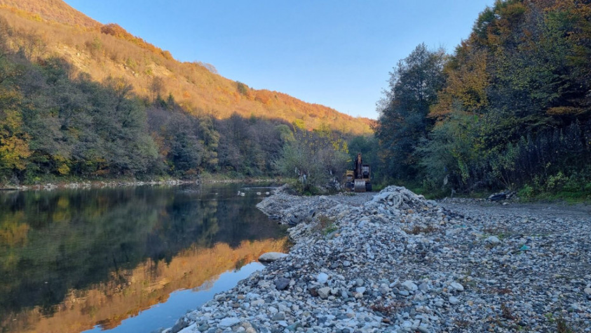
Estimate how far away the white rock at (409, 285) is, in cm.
605.9
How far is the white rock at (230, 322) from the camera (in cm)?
487.5
